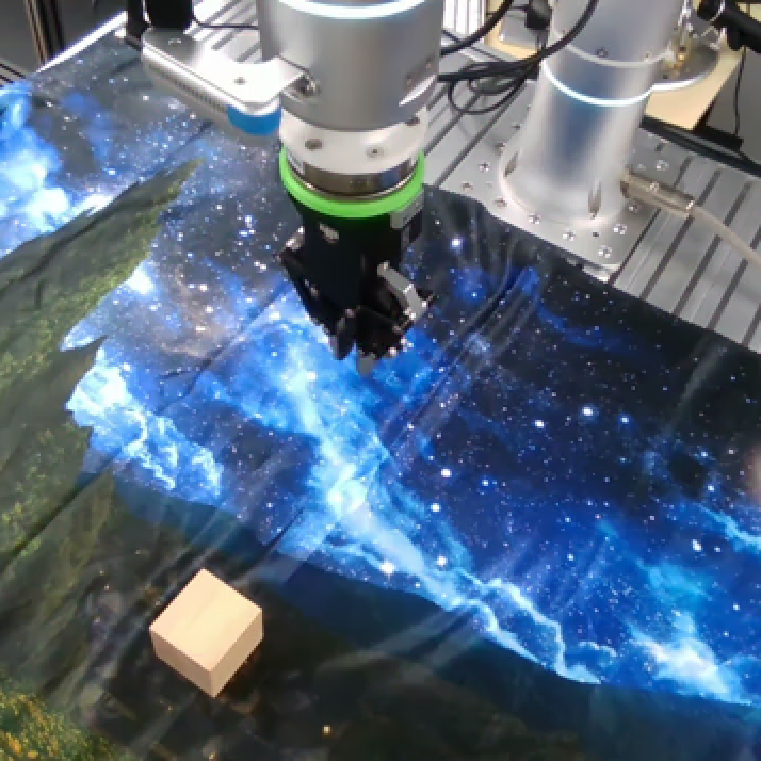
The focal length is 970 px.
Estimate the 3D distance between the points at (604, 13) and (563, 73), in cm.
8.5
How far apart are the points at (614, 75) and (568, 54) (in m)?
0.05
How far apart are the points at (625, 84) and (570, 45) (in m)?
0.07
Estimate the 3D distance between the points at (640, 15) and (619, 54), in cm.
4.4
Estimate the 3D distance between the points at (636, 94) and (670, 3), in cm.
10.5
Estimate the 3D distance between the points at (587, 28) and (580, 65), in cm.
4.0
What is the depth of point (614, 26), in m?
0.95
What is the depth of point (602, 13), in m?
0.94
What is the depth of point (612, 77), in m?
0.99
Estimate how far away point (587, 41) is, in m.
0.97
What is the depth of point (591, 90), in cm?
100.9
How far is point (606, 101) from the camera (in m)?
1.01
